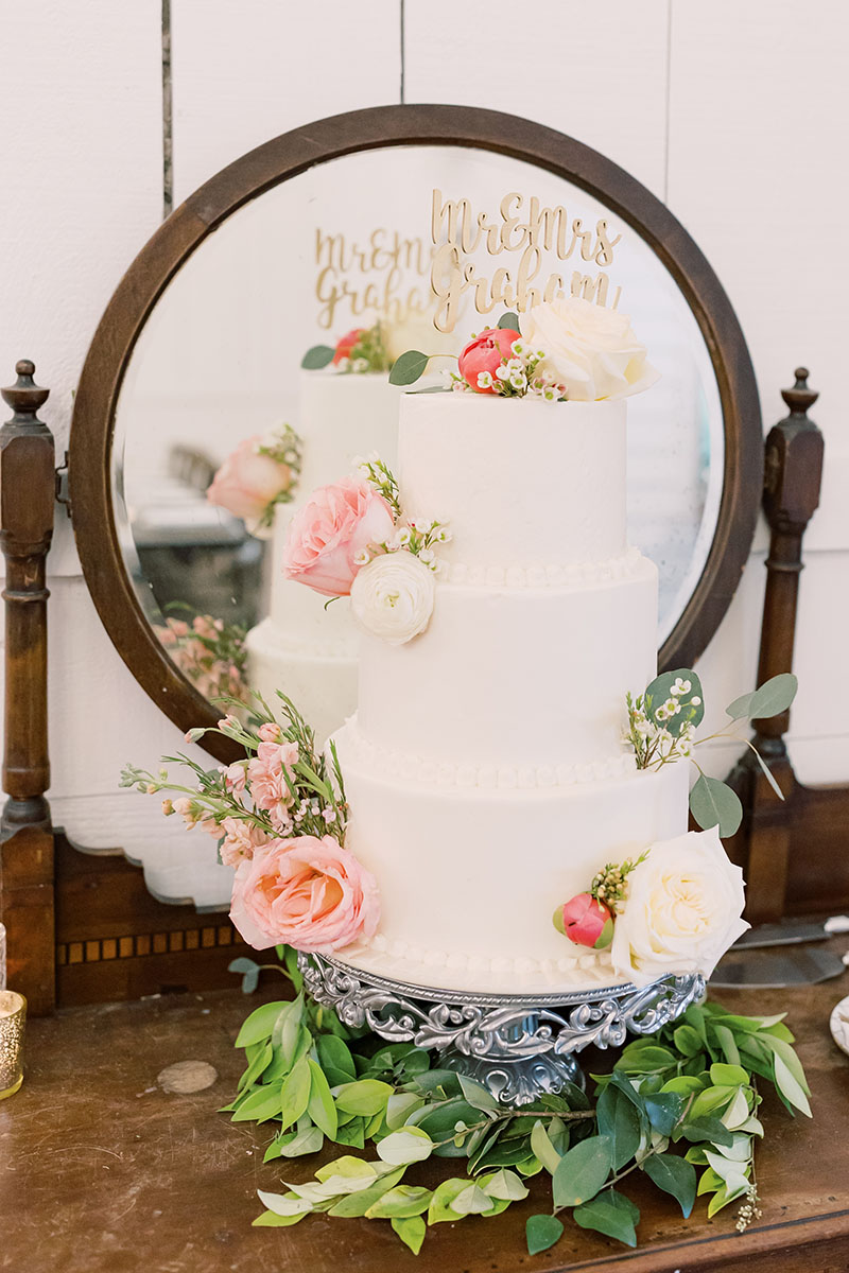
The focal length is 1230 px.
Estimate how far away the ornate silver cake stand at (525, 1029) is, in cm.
99.6
